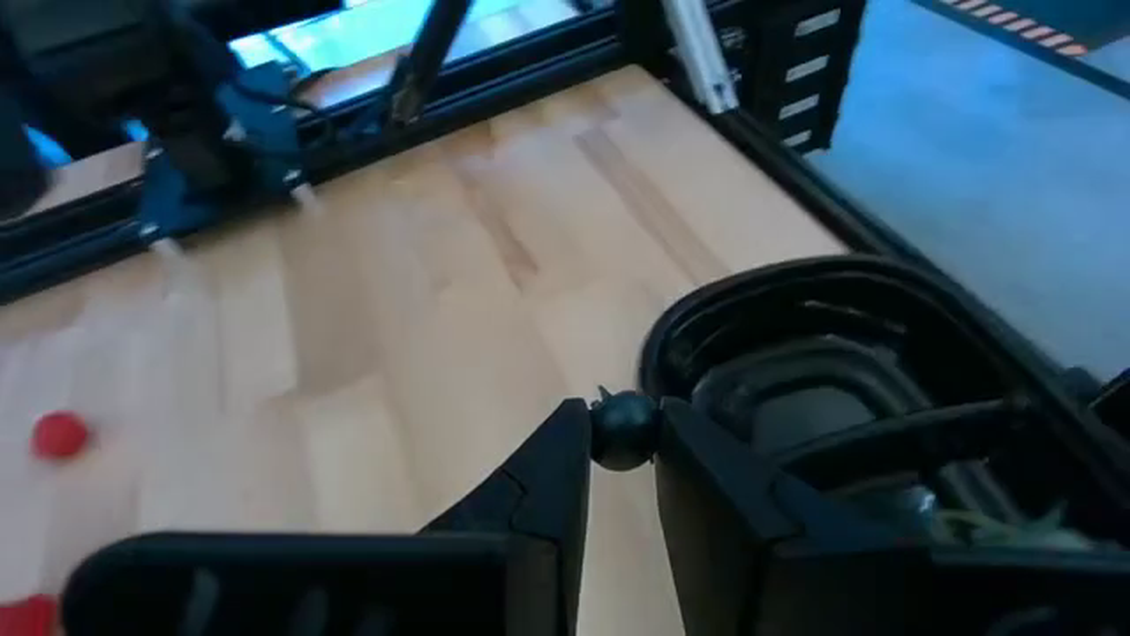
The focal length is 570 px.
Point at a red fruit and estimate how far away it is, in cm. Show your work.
Position in the image: (60, 433)
Opposite edges: (60, 412), (60, 458)
Span in the image = 458 − 412 = 46 px
Actual span ≈ 2.6 cm
Distance = focal length × actual span / span in the image = 570 × 2.6 / 46 = 32.2 cm
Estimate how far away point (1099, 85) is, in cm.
142.0
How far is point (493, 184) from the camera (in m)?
0.420
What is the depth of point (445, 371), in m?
0.328
